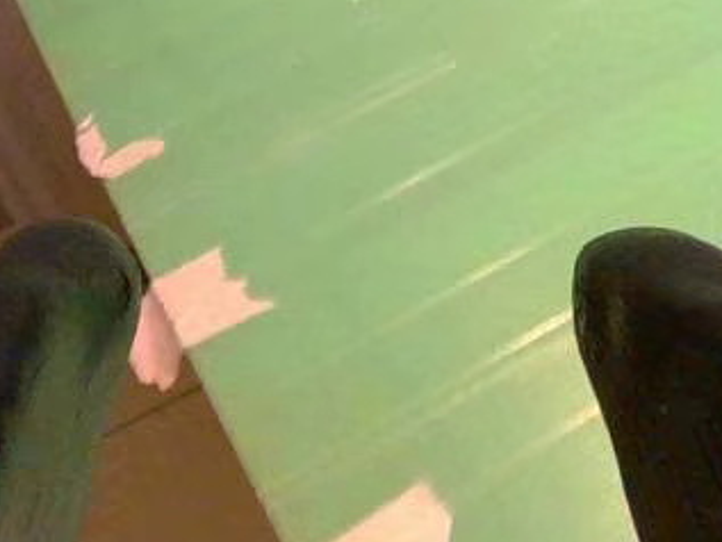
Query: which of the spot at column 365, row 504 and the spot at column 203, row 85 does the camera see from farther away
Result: The spot at column 203, row 85 is the farther one.
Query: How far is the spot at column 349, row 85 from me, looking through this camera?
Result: About 47.2 cm from the camera.
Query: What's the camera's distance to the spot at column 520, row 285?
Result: The spot at column 520, row 285 sits about 37.0 cm away.
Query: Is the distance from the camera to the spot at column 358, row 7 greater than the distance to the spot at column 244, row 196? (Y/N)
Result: Y
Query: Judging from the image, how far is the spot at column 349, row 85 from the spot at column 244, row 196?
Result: That's roughly 8.8 cm.
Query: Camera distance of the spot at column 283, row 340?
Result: I'd estimate 37.3 cm.
